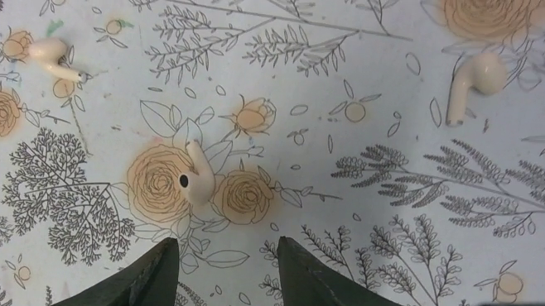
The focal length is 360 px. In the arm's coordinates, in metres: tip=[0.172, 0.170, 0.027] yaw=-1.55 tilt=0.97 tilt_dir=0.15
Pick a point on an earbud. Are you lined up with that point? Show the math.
Earbud: pixel (480, 74)
Where the gripper would land if lowered straight down: (236, 244)
Gap right in the image ≈ 0.105 m
Gap up in the image ≈ 0.072 m
Image right, in the arm's axes = (cos(yaw), sin(yaw)) = (cos(-1.55), sin(-1.55)) = (0.021, -1.000)
Image up, in the arm's axes = (-sin(yaw), cos(yaw)) = (1.000, 0.021)
Move = gap right × image right + gap up × image up = 0.105 × (0.021, -1.000) + 0.072 × (1.000, 0.021) = (0.074, -0.103) m
Target = tip + move = (0.172, 0.170) + (0.074, -0.103) = (0.246, 0.067) m
Distance to move = √(0.074² + (-0.103)²) = 0.127 m
Lined up (within 0.02 m)? 0.127 ≥ 0.02, so no
